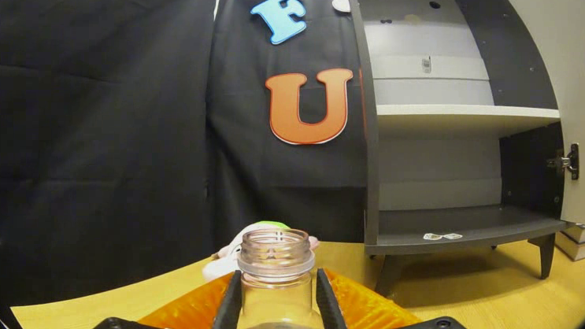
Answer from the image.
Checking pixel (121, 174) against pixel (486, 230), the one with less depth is pixel (486, 230).
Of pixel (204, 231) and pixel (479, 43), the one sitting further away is pixel (204, 231).
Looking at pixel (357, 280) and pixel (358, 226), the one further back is pixel (358, 226).
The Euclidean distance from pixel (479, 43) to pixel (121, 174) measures 121 cm.
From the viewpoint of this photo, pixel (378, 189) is 32 cm away.
